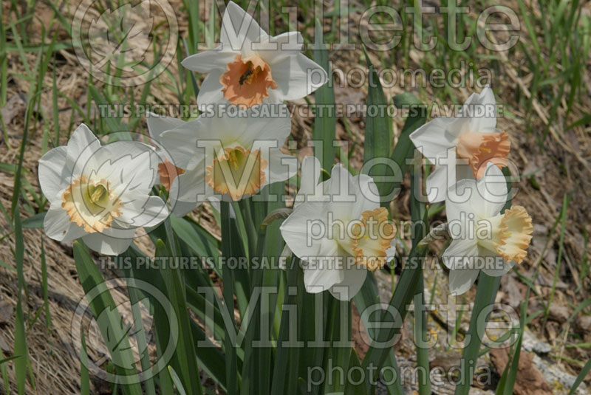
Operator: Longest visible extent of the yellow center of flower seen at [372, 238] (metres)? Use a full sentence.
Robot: At its longest, the yellow center of flower seen at [372, 238] measures roughly 0.043 metres.
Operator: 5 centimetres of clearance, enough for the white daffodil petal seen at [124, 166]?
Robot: Yep
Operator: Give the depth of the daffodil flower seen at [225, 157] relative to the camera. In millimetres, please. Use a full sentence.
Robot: The daffodil flower seen at [225, 157] has a depth from the camera of 654 millimetres.
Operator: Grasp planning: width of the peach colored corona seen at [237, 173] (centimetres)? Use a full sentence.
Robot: The width of the peach colored corona seen at [237, 173] is 4.5 centimetres.
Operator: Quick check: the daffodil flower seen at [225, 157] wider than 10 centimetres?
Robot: Nope
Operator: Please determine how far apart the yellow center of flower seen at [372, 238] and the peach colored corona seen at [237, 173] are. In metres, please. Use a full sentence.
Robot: A straight line from the yellow center of flower seen at [372, 238] to the peach colored corona seen at [237, 173] would be 0.108 metres long.
